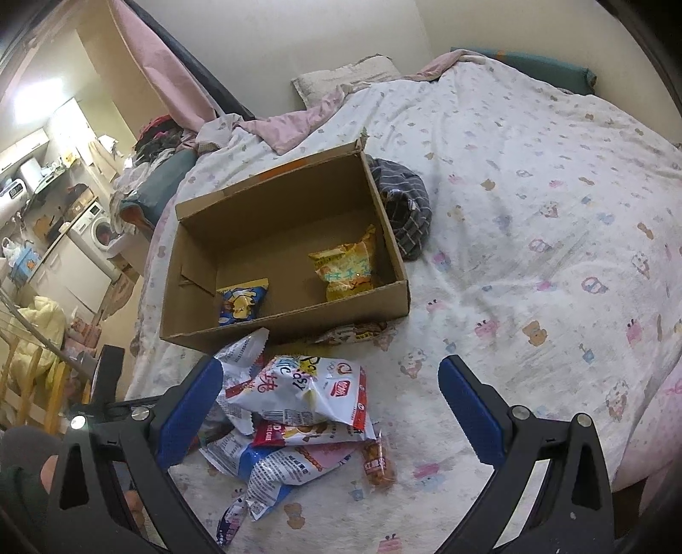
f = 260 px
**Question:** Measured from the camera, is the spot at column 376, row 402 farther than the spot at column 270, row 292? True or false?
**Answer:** False

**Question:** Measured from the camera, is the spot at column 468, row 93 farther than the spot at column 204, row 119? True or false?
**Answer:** False

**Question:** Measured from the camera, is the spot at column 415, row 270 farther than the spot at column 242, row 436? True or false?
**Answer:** True

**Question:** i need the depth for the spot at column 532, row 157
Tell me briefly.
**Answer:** Its depth is about 327 mm.

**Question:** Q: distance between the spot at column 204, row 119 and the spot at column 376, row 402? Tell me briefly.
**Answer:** Approximately 1228 mm.

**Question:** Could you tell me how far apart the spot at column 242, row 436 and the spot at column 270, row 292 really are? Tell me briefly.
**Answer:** approx 204 mm

